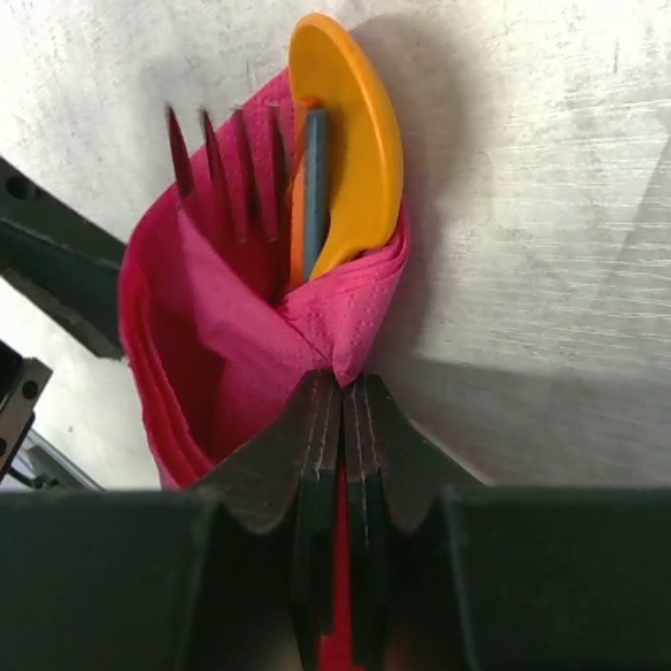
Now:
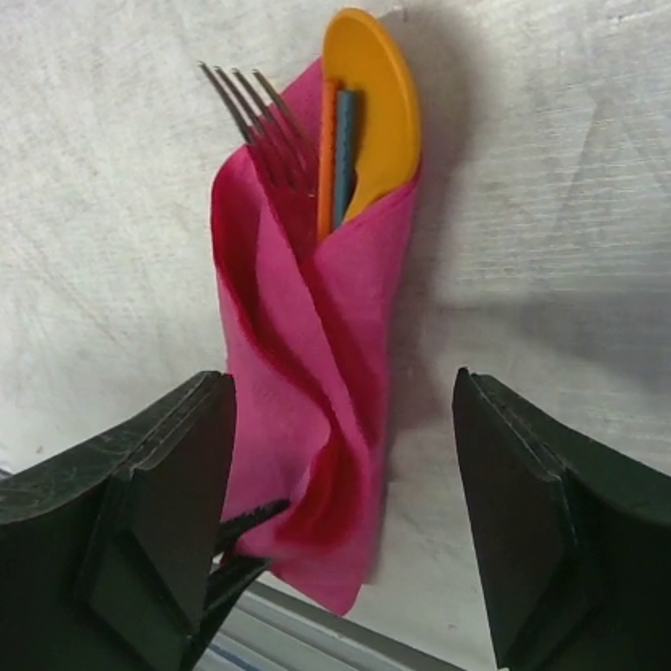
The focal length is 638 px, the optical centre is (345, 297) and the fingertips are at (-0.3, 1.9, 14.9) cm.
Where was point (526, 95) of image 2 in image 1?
[566, 114]
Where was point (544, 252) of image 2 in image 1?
[577, 334]
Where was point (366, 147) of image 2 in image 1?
[345, 182]
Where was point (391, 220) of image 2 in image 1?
[373, 286]
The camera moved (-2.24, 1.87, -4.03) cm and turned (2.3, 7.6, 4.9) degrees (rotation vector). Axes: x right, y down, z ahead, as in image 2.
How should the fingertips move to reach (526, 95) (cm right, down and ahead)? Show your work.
In image 1: (566, 114)
Lens distortion: small
Corrected for the turn = (566, 114) rotated by (-2.3, -7.6, -4.9) degrees = (459, 133)
Shift in x = 459 - 526 = -67 px
Pixels from centre = 459 - 345 = 114 px
Depth = (focal length * move right - pixels from centre * move ahead) / shift = (638 * (-2.24) - 114 * (-4.03)) / (-67) = (-1429.12 - (-459.42)) / (-67) = -969.7 / (-67) = 14.5 cm
Right of the camera = (x - centre x) * depth / focal length = (526 - 345) * 14.5 / 638 = 4.1 cm
Down from the camera = (y - centre y) * depth / focal length = (95 - 297) * 14.5 / 638 = -4.6 cm
Offset = (right, down, depth) - fingertips = (4.1, -4.6, 14.5) - (-0.3, 1.9, 14.9) = (4.4, -6.5, -0.4) cm
Between the fingers? no
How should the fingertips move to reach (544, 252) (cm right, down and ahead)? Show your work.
In image 1: (577, 334)
Lens distortion: small
Corrected for the turn = (577, 334) rotated by (-2.3, -7.6, -4.9) degrees = (489, 342)
Shift in y = 342 - 252 = 90 px
Pixels from centre = 342 - 297 = 45 px
Depth = (focal length * move down - pixels from centre * move ahead) / shift = (638 * 1.87 - 45 * (-4.03)) / 90 = (1193.06 - (-181.35)) / 90 = 1374.41 / 90 = 15.3 cm
Right of the camera = (x - centre x) * depth / focal length = (544 - 345) * 15.3 / 638 = 4.8 cm
Down from the camera = (y - centre y) * depth / focal length = (252 - 297) * 15.3 / 638 = -1.1 cm
Offset = (right, down, depth) - fingertips = (4.8, -1.1, 15.3) - (-0.3, 1.9, 14.9) = (5.1, -3.0, 0.4) cm
Between the fingers? no
